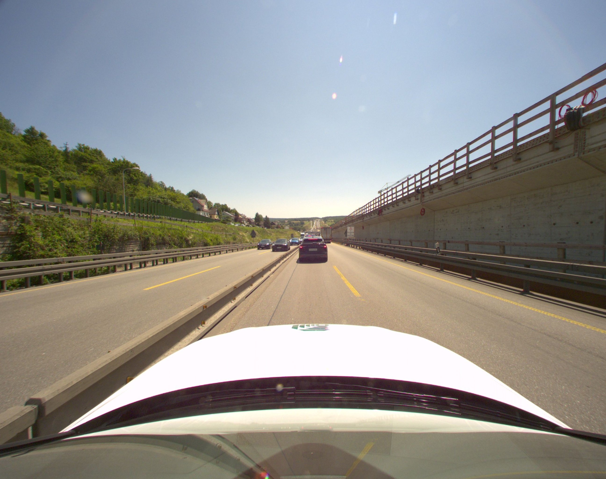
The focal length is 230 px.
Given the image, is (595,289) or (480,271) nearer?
(595,289)

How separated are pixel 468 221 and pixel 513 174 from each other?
4633 mm

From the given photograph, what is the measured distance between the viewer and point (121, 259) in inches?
442

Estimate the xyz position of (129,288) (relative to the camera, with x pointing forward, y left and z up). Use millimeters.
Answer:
(7166, 5625, -1573)

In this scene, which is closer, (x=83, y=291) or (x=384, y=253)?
(x=83, y=291)

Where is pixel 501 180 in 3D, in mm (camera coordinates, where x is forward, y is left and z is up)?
(9908, -8495, 2481)

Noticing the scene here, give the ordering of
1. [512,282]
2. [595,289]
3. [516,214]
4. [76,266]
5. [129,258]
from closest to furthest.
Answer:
[595,289] < [512,282] < [76,266] < [516,214] < [129,258]

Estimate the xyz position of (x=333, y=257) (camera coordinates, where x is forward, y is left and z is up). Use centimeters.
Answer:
(1691, -198, -139)

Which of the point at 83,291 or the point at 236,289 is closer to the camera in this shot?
the point at 236,289

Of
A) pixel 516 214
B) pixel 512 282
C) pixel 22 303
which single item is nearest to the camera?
pixel 22 303

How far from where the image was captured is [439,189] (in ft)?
47.7

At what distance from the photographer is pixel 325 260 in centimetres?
1426

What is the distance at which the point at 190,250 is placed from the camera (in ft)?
69.2

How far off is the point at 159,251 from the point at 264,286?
10.7 m

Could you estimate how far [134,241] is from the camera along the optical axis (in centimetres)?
1416

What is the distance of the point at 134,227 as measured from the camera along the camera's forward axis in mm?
15715

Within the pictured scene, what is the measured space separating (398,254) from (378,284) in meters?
10.9

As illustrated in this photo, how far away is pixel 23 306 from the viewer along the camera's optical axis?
538 centimetres

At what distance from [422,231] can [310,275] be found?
14.1 meters

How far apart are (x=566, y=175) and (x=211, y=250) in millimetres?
22746

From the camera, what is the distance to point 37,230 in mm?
9167

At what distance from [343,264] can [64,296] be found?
35.0 ft

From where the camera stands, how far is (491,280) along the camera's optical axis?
26.9 ft
